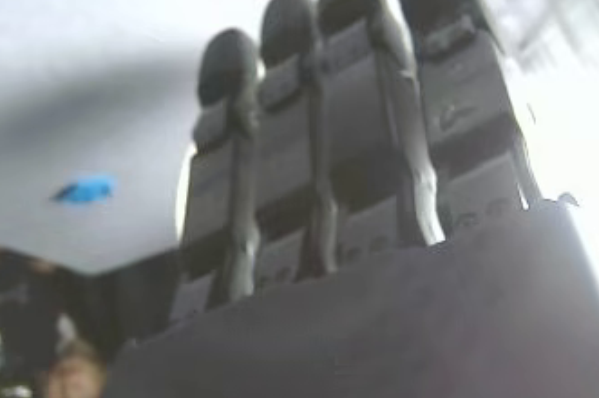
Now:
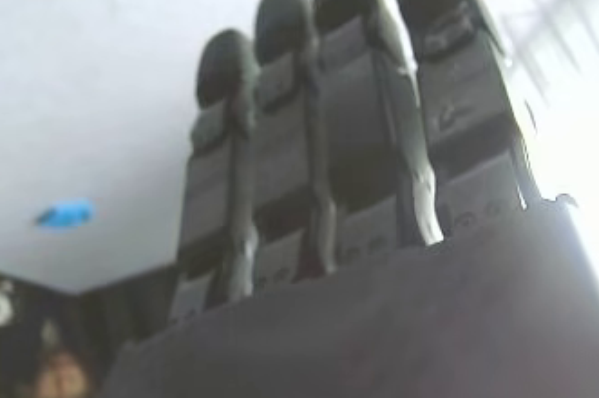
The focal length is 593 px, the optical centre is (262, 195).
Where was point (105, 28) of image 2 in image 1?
out of view
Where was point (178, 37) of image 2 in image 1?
out of view
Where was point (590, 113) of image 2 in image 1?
out of view
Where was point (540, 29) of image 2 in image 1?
out of view
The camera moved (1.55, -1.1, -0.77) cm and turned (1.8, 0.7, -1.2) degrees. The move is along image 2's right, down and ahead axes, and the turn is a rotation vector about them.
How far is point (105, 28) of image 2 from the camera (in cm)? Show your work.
Same point in image 1: out of view, so can't triangulate
Depth by eye ~ 34.5 cm
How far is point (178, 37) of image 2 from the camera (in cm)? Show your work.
Same point in image 1: out of view, so can't triangulate
Depth by eye ~ 38.2 cm
